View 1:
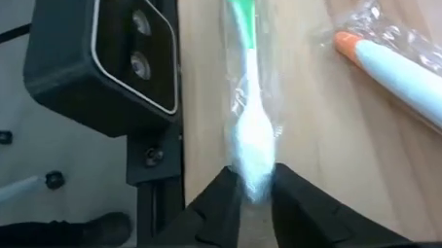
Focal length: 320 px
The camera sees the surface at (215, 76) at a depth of 139 millimetres.
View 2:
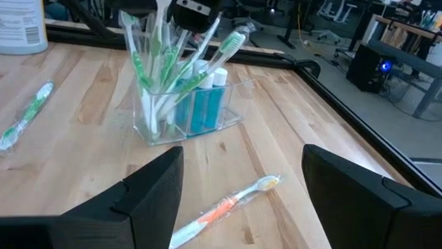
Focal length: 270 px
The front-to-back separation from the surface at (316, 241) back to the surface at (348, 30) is 4679 millimetres.
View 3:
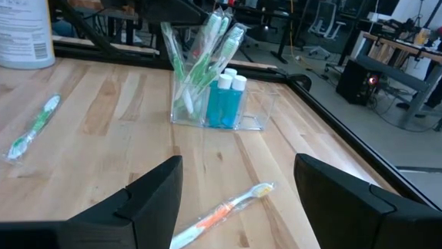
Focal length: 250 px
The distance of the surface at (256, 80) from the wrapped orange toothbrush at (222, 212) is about 522 millimetres.
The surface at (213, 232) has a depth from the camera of 268 millimetres.
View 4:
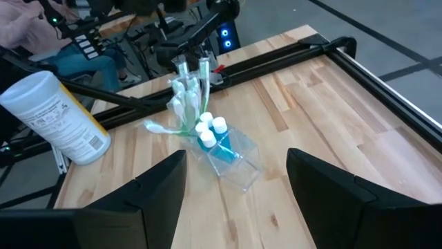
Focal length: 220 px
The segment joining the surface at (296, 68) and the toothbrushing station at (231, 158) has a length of 320 millimetres.
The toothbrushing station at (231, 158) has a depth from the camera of 427 millimetres.
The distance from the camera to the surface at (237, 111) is 537 millimetres.
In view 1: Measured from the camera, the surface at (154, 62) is 126 millimetres away.
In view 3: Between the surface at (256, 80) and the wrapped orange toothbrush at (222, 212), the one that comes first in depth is the wrapped orange toothbrush at (222, 212).
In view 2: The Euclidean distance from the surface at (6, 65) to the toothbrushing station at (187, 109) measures 360 millimetres.
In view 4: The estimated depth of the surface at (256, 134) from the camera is 474 millimetres.
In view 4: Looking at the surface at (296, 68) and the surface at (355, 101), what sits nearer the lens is the surface at (355, 101).
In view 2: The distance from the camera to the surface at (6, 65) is 472 millimetres.
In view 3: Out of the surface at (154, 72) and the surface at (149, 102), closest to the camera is the surface at (149, 102).
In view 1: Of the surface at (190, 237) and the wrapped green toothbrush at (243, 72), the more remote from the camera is the wrapped green toothbrush at (243, 72).
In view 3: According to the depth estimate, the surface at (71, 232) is 39 millimetres from the camera.
